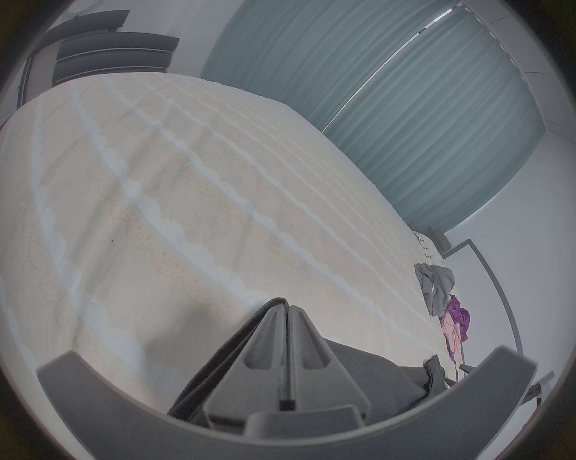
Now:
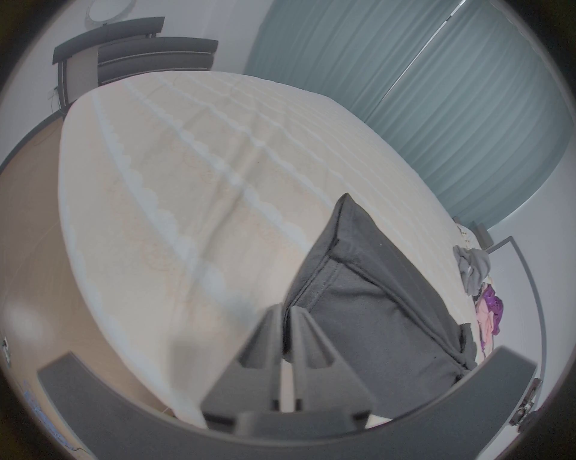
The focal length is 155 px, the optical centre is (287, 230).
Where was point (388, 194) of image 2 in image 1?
[344, 230]
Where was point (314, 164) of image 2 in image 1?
[226, 212]
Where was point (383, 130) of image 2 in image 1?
[341, 141]
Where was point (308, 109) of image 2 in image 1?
[250, 117]
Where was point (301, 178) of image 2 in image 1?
[189, 252]
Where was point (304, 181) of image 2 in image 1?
[195, 258]
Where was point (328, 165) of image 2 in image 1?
[253, 206]
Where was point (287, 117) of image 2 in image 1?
[208, 130]
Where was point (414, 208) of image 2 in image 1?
[375, 236]
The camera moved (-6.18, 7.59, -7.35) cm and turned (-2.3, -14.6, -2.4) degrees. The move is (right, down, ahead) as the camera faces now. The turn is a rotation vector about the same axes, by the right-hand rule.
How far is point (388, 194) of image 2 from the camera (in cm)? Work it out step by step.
In image 1: (344, 230)
Lens distortion: too large to triangulate
Depth ≈ 30.2 cm
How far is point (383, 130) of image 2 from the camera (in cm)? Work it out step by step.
In image 1: (341, 141)
Lens distortion: too large to triangulate
Depth ≈ 110.6 cm
